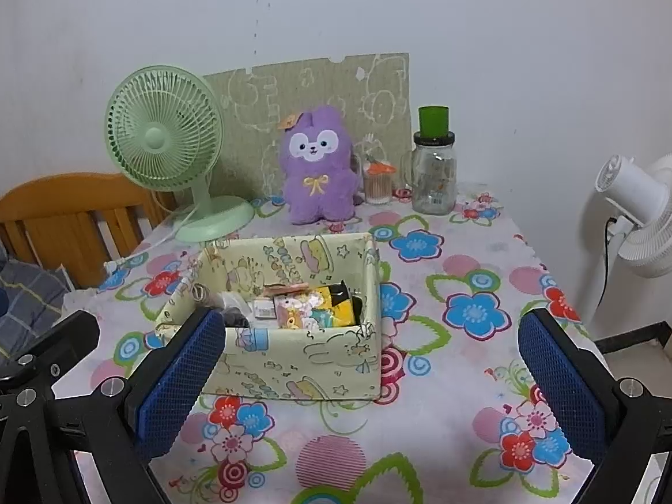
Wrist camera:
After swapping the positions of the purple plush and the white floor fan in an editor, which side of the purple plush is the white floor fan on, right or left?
left

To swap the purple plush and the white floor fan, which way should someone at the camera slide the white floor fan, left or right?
left

